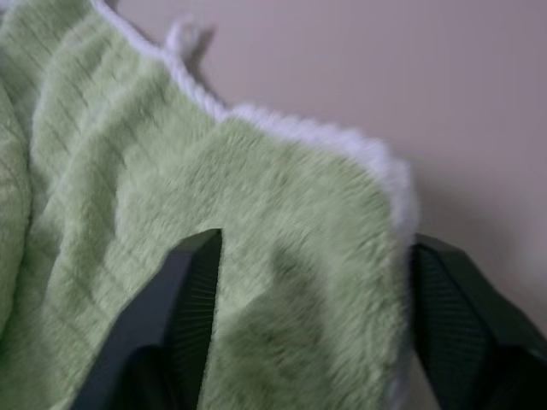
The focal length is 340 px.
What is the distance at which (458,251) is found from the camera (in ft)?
0.25

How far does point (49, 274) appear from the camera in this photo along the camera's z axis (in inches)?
5.83

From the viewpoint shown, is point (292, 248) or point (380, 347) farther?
point (292, 248)

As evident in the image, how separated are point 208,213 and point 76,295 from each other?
0.215 ft

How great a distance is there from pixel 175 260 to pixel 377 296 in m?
0.05

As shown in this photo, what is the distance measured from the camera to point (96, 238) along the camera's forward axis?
14.8cm

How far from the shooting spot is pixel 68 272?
14.0cm

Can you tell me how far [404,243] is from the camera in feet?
0.27

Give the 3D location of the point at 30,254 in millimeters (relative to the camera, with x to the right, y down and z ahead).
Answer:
(-113, 22, 157)

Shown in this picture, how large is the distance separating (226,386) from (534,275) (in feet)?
0.32

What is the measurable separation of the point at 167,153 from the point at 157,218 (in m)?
0.04

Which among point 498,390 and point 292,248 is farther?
point 292,248

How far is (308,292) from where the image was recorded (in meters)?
0.09

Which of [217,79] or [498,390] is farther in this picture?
[217,79]

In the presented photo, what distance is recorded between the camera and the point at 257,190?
0.12 m

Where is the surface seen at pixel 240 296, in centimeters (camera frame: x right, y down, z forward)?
(-0.9, 2.8, 10.8)

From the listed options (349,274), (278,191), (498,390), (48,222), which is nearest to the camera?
(498,390)

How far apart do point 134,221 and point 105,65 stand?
12.7 cm

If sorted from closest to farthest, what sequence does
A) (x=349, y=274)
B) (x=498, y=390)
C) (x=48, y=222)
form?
(x=498, y=390), (x=349, y=274), (x=48, y=222)

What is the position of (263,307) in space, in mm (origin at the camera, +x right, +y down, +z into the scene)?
(-2, 30, 101)

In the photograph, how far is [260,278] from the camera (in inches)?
4.26

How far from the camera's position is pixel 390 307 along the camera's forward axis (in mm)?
76

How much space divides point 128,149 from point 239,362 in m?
0.12
